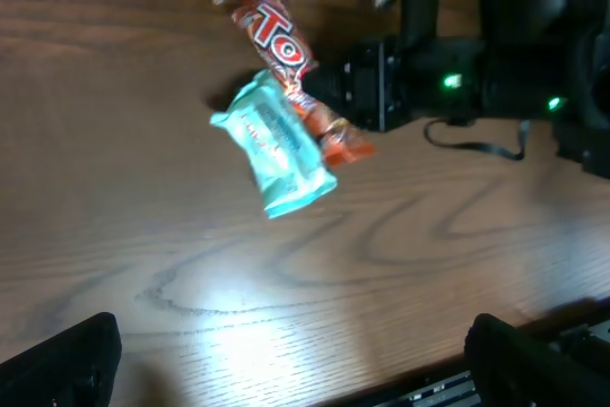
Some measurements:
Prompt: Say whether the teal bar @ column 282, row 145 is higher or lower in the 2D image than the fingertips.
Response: Higher

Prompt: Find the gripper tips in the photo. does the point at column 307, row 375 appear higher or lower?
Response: Lower

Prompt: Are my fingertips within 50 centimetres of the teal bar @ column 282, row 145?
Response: Yes

